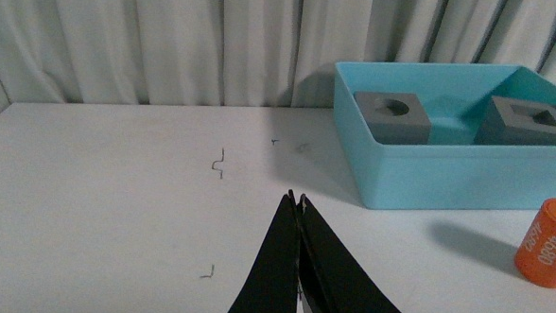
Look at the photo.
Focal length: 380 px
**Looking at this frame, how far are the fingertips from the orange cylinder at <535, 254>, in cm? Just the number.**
40

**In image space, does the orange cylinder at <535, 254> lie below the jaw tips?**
yes

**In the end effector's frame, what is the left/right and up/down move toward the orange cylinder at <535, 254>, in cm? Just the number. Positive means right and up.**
[27, -23]

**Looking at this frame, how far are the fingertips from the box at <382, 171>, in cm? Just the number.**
35

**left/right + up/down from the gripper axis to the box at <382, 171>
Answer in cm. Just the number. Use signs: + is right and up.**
[13, -19]

